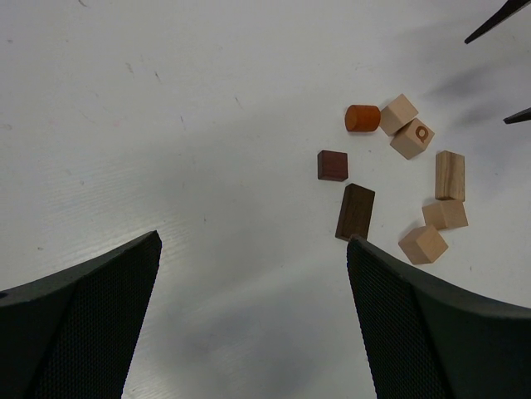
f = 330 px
**Question:** A vertical line starts at the photo's centre and slides sideways. To reach a side edge without ever crossing the orange cylinder at x=362, y=118, which way should it slide, left or right?
**Answer:** left

**Question:** Within the frame, could more equal-width items be lined up side by side to the right of the orange cylinder at x=362, y=118 than to its left?
**Answer:** no

